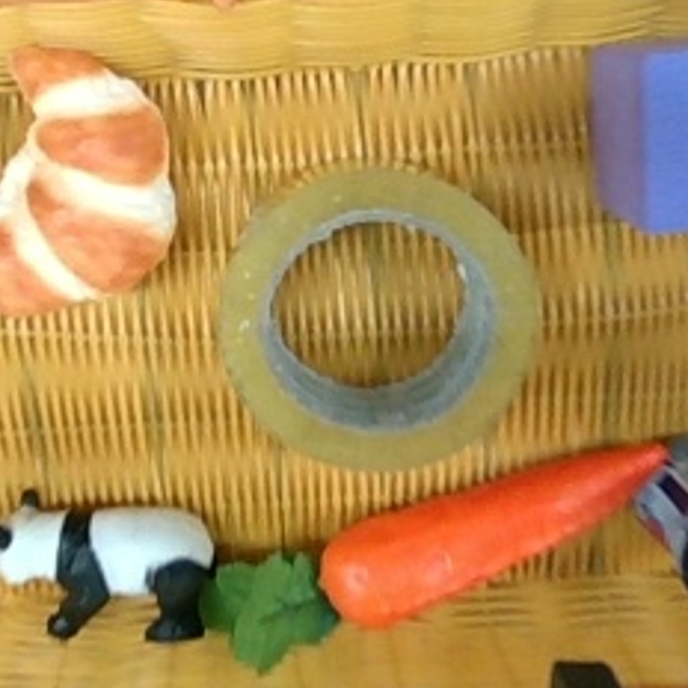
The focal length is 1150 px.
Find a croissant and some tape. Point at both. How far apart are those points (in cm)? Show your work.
Croissant: at (72, 223), depth ≈ 39.8 cm
Tape: at (407, 422), depth ≈ 42.0 cm
Offset in the image plane ≈ 13.8 cm
Depth offset = 42.0 - 39.8 = 2.2 cm
Straight-line distance = √(offset in the image plane² + depth offset²) = √(13.8² + 2.2²) = 14.0 cm
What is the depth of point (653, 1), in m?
0.40
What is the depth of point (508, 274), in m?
0.41
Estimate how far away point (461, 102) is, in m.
0.44
